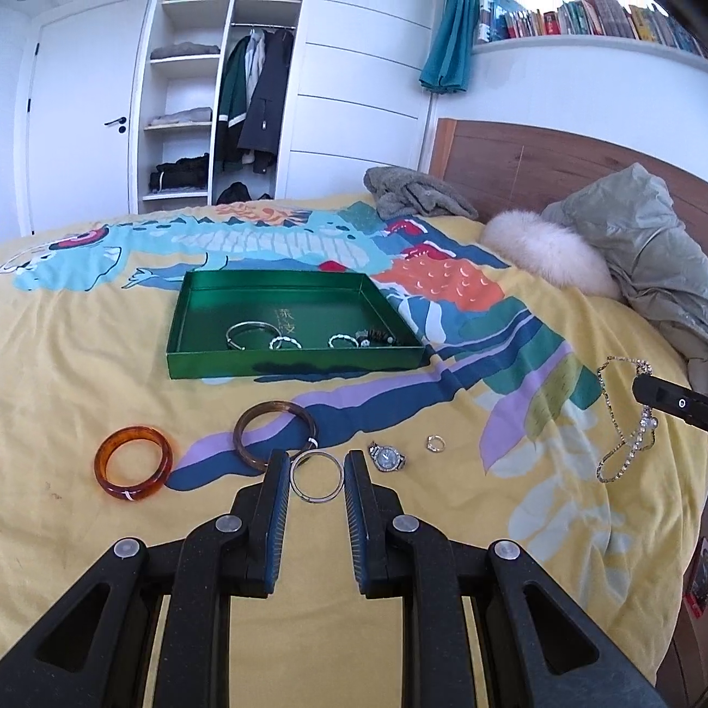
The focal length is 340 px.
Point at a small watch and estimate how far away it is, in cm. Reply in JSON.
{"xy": [386, 456], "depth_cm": 30.1}
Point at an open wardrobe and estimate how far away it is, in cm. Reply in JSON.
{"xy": [222, 109], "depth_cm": 121.1}
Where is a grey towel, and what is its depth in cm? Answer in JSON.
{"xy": [418, 194], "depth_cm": 83.5}
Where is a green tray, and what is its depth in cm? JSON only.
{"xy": [293, 365], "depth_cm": 37.0}
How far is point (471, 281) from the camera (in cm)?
56.3
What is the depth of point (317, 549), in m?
0.225
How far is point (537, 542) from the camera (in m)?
0.223
